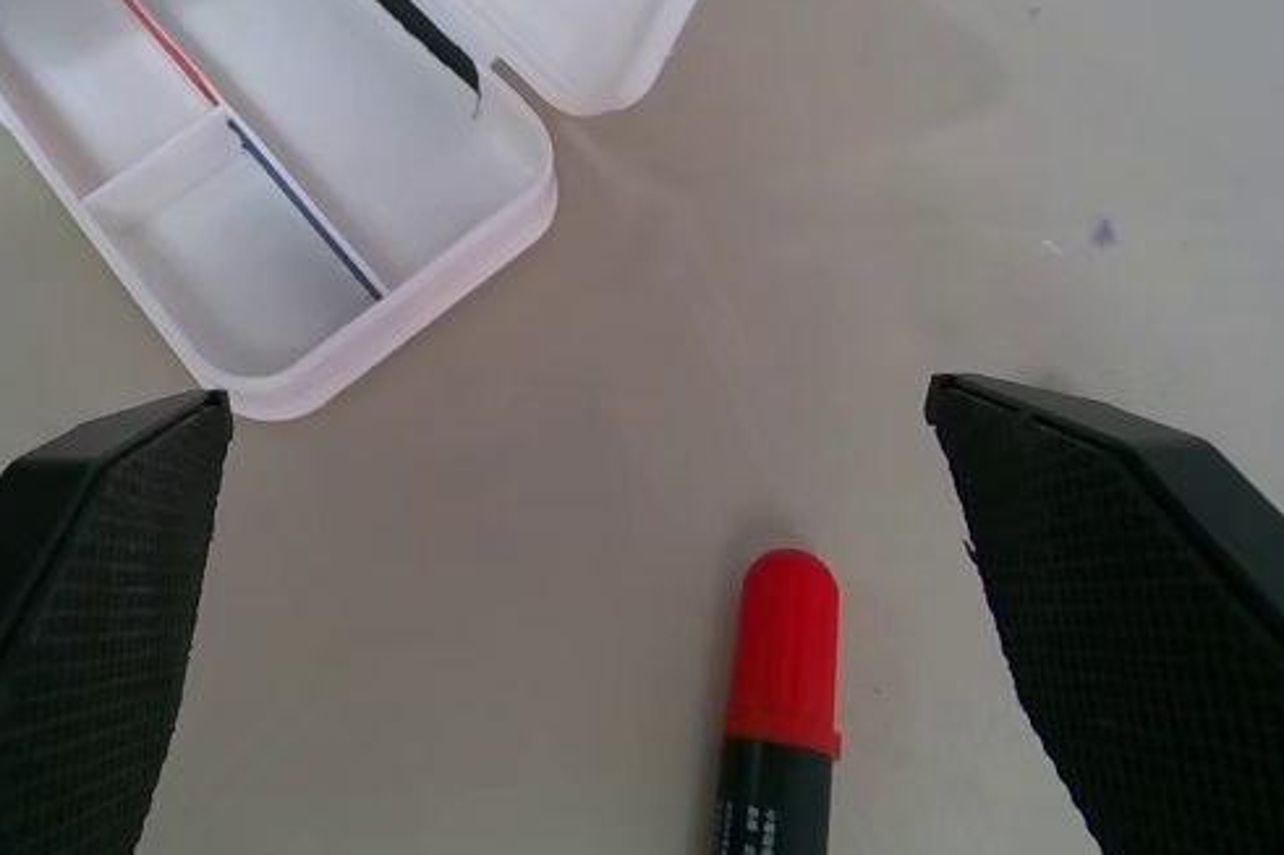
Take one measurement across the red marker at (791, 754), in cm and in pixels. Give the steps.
True span ≈ 1.9 cm
Edge pixels: (722, 748), (834, 759)
Span in pixels = √((834 − 722)² + (759 − 748)²) = 113 px
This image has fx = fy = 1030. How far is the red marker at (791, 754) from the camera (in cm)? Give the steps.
Depth = focal length × true span / span in pixels = 1030 × 1.9 / 113 = 17.3 cm
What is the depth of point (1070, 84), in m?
0.239
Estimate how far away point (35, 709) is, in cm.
6.2
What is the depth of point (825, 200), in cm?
22.6
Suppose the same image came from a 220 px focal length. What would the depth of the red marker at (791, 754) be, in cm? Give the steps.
Depth = focal length × true span / span in pixels = 220 × 1.9 / 113 = 3.7 cm
